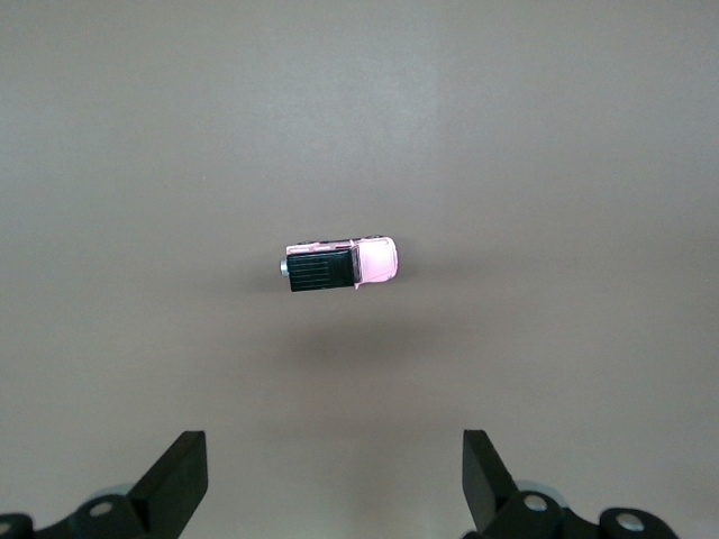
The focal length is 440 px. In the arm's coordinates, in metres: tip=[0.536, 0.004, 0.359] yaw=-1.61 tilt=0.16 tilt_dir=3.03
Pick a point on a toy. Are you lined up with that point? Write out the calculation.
Toy: pixel (355, 263)
Going straight down, the gripper lands at: (356, 259)
Gap right in the picture ≈ -0.002 m
Gap up in the picture ≈ -0.004 m
Picture right, in the arm's axes = (cos(yaw), sin(yaw)) = (cos(-1.61), sin(-1.61)) = (-0.039, -0.999)
Picture up, in the arm's axes = (-sin(yaw), cos(yaw)) = (0.999, -0.039)
Move = gap right × picture right + gap up × picture up = -0.002 × (-0.039, -0.999) + (-0.004) × (0.999, -0.039) = (-0.004, 0.002) m
New position = tip + move = (0.536, 0.004) + (-0.004, 0.002) = (0.532, 0.006) m
Length of the move = √((-0.004)² + 0.002²) = 0.004 m
Lined up (within 0.02 m)? 0.004 < 0.02, so yes
